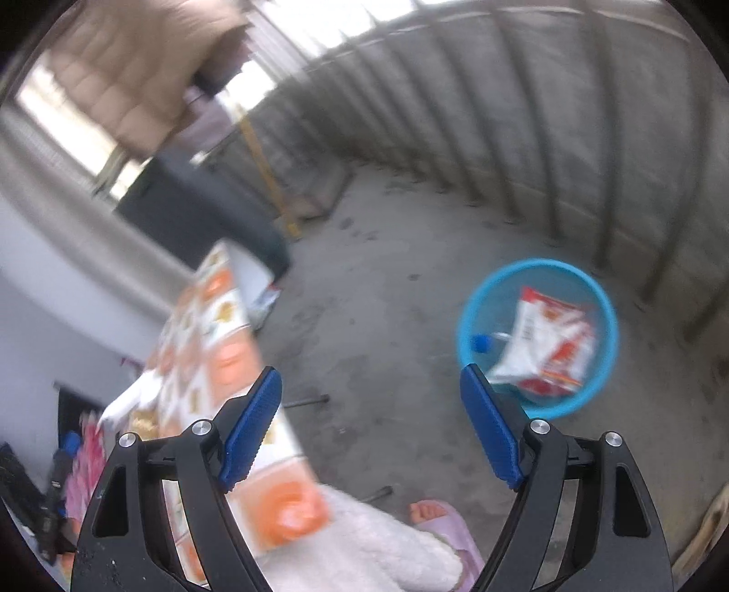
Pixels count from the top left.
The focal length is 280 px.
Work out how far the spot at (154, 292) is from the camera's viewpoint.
30.9 inches
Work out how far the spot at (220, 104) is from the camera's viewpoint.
35.1 inches
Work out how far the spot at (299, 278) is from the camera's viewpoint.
44.0 inches
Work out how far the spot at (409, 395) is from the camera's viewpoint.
25.4 inches
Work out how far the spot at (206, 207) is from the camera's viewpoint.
32.6 inches
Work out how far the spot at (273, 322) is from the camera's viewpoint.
42.0 inches
